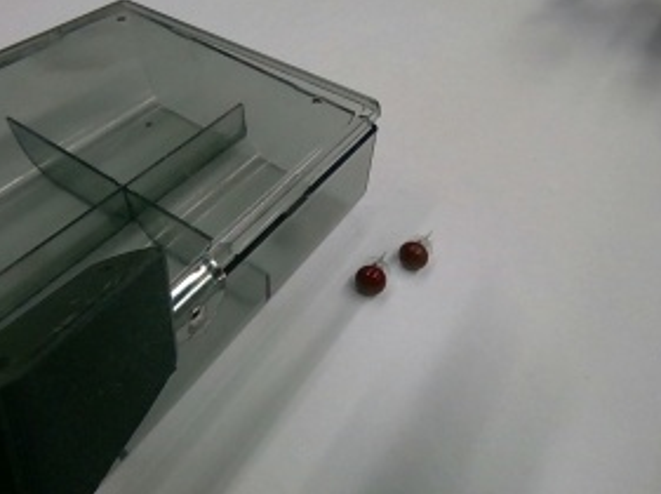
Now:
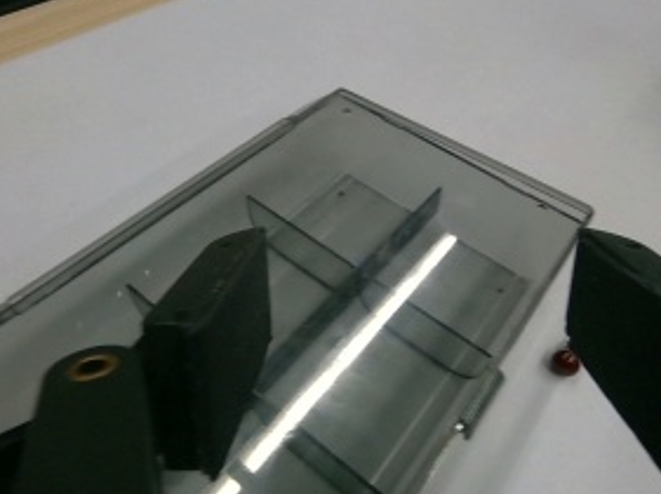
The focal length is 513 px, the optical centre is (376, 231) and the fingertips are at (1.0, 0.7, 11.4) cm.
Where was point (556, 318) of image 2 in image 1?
[371, 240]
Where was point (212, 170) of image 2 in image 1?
out of view
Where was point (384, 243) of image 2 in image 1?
[163, 160]
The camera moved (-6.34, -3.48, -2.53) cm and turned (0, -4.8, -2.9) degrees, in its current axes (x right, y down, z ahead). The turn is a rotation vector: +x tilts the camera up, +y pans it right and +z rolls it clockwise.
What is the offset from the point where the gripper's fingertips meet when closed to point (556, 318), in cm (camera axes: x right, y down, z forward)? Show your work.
Same point in image 1: (371, 240)
Lens distortion: small
Without the rotation = (371, 240) rotated by (0, 4.8, 2.9) degrees = (414, 241)
Shift in x = 414 - 556 = -142 px
Pixels from centre = 414 - 376 = 38 px
Depth = (focal length * move right - pixels from centre * move ahead) / shift = (513 * (-6.34) - 38 * (-2.53)) / (-142) = (-3252.42 - (-96.14)) / (-142) = -3156.28 / (-142) = 22.2 cm
Right of the camera = (x - centre x) * depth / focal length = (556 - 376) * 22.2 / 513 = 7.8 cm
Down from the camera = (y - centre y) * depth / focal length = (318 - 231) * 22.2 / 513 = 3.8 cm
From the fingertips = (right, down, depth) - fingertips = (7.8, 3.8, 22.2) - (1.0, 0.7, 11.4) = (6.8, 3.1, 10.8) cm
Between the fingers? no
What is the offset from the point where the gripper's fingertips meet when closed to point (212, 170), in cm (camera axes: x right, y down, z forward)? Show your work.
Same point in image 1: out of view, so can't triangulate
Estimated depth: about 19.9 cm
Right of the camera = (x - centre x) * depth / focal length = (212 - 376) * 19.9 / 513 = -6.4 cm
Down from the camera = (y - centre y) * depth / focal length = (170 - 231) * 19.9 / 513 = -2.4 cm
From the fingertips = (right, down, depth) - fingertips = (-6.4, -2.4, 19.9) - (1.0, 0.7, 11.4) = (-7.4, -3.1, 8.5) cm
Between the fingers? no
